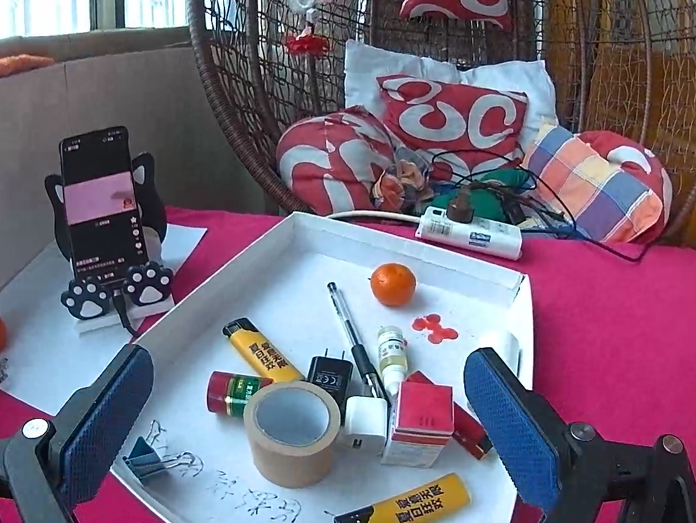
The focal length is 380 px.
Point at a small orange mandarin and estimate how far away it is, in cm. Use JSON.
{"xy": [392, 283], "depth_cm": 32.5}
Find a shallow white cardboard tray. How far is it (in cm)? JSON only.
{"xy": [520, 288], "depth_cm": 31.7}
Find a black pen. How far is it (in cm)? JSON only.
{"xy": [349, 331], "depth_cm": 30.2}
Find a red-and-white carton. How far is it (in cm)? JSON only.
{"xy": [420, 423], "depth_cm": 18.0}
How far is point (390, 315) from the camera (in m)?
0.33
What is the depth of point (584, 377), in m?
0.25
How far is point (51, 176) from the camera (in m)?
0.30
